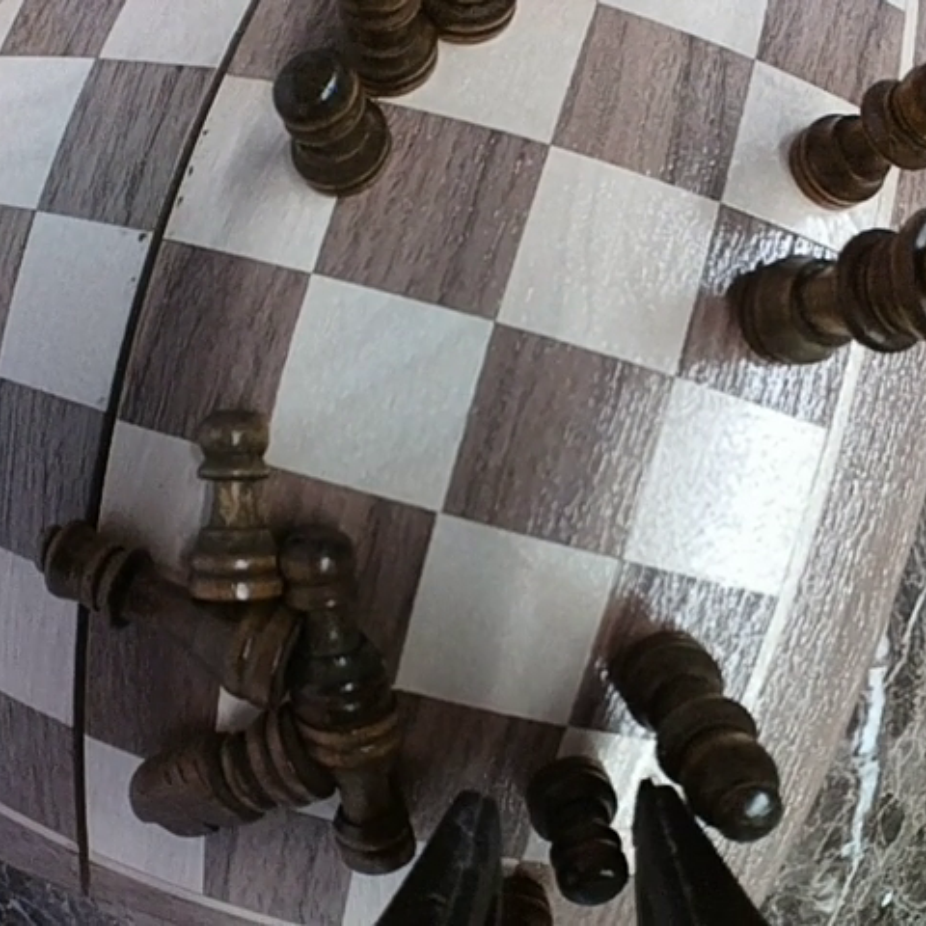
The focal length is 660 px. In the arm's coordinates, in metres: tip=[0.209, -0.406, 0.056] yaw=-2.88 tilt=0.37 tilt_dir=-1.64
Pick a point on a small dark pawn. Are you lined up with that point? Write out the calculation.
Small dark pawn: at (666, 676)
Spot straight below the gripper: (568, 816)
Gap right in the image ≈ 0.016 m
Gap up in the image ≈ 0.021 m
Image right, in the arm's axes = (cos(yaw), sin(yaw)) = (cos(-2.88), sin(-2.88)) = (-0.966, -0.259)
Image up, in the arm's axes = (-sin(yaw), cos(yaw)) = (0.259, -0.966)
Move = gap right * image right + gap up * image up = 0.016 * (-0.966, -0.259) + 0.021 * (0.259, -0.966) = (-0.010, -0.024) m
Goal = tip + move = (0.209, -0.406) + (-0.010, -0.024) = (0.199, -0.430) m
Distance to move = sqrt((-0.010)^2 + (-0.024)^2) = 0.026 m
Lined up (within 0.02 m)? 0.026 >= 0.02, so no
